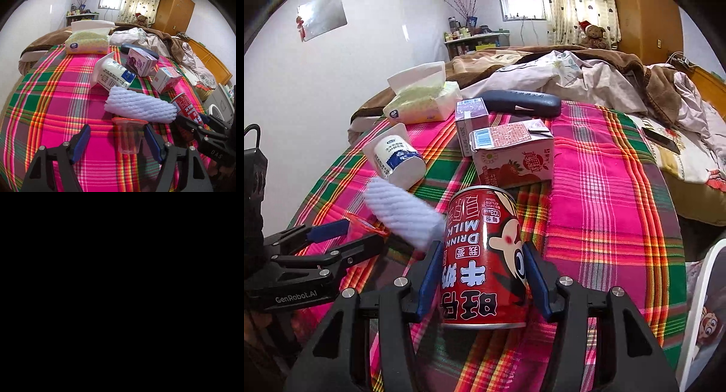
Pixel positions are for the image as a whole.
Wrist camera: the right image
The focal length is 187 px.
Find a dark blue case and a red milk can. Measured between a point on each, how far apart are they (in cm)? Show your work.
Dark blue case: pixel (524, 102), depth ≈ 25.5 cm
Red milk can: pixel (485, 256), depth ≈ 9.0 cm
Offset in the image plane ≈ 19.2 cm
Depth offset = 25.5 − 9.0 = 16.5 cm
Total distance = √(offset in the image plane² + depth offset²) = √(19.2² + 16.5²) = 25.3 cm
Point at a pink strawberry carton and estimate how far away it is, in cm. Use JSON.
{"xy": [512, 156], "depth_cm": 15.0}
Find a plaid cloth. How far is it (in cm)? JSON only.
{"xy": [605, 196], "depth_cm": 15.0}
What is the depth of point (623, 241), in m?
0.119
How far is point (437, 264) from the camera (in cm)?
9.7
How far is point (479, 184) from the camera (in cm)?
18.7
